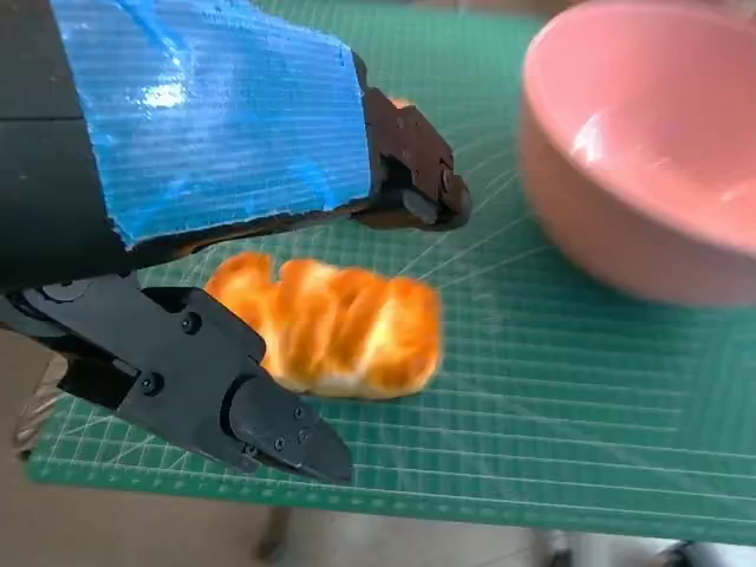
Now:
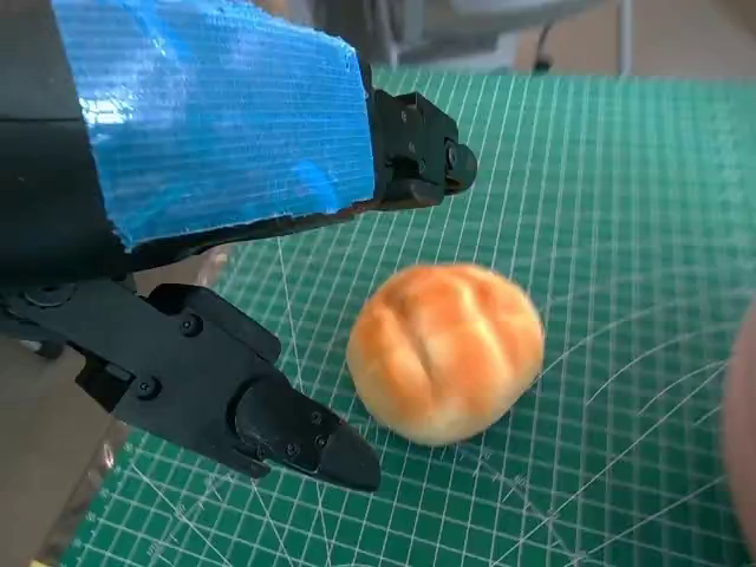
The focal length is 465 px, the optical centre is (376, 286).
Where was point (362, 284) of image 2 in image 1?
hidden
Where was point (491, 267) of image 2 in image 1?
hidden
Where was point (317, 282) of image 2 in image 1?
hidden
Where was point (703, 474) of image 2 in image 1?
[525, 210]
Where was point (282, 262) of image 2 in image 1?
hidden
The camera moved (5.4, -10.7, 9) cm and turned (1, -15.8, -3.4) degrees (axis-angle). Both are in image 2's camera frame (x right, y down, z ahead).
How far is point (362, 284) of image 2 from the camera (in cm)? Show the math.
In image 1: hidden, so can't triangulate
Estimated depth: about 23.9 cm
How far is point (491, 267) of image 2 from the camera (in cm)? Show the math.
In image 1: hidden, so can't triangulate
Estimated depth: about 23.5 cm
